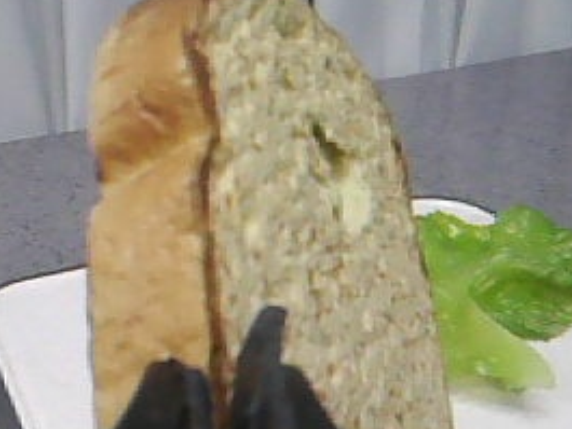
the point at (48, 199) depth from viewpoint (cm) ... 64
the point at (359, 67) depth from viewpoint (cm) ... 19
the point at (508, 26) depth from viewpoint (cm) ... 88
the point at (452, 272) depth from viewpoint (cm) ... 54
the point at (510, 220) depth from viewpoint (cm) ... 58
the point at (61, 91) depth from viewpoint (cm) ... 72
